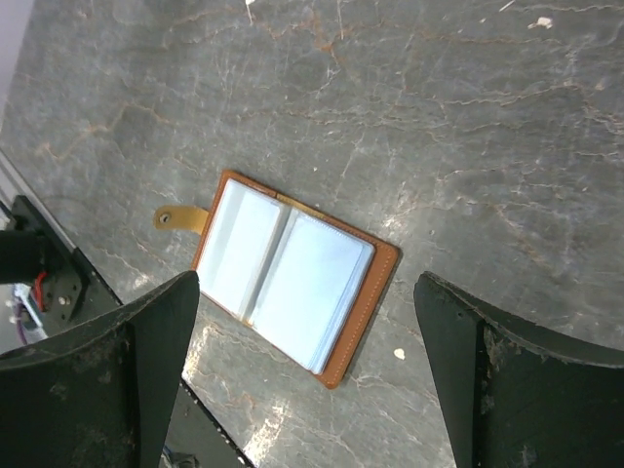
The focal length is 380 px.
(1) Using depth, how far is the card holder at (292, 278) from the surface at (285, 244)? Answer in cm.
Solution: I'd say 2.5 cm.
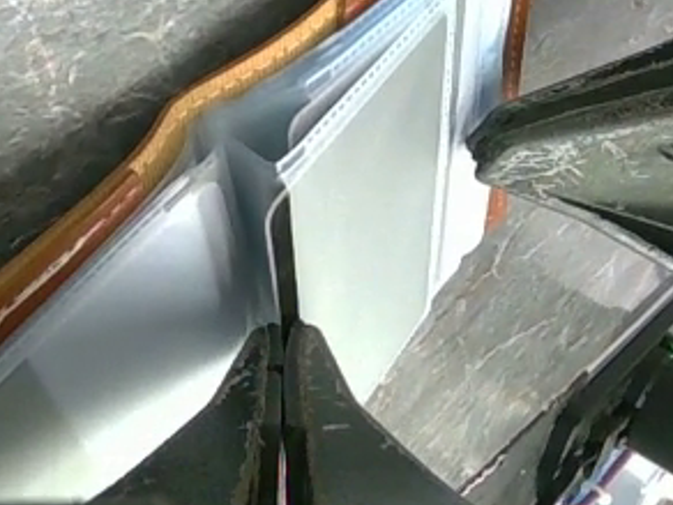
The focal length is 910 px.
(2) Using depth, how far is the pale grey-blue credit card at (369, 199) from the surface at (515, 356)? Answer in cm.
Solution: I'd say 18.4 cm.
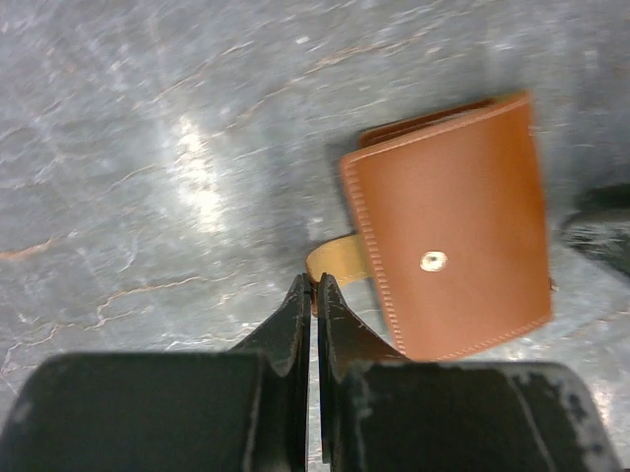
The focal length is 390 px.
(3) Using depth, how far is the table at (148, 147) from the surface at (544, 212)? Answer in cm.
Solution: I'd say 16.6 cm.
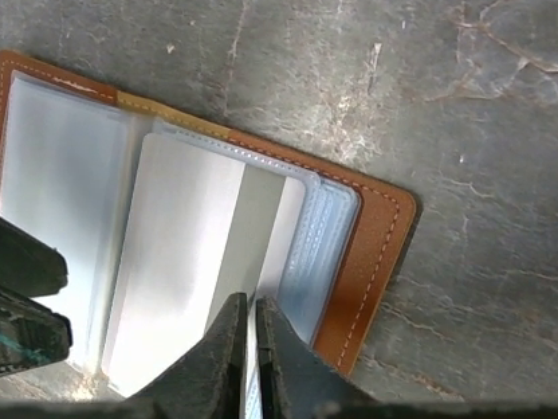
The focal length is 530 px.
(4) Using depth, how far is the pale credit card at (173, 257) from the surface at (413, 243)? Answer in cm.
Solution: I'd say 7.3 cm.
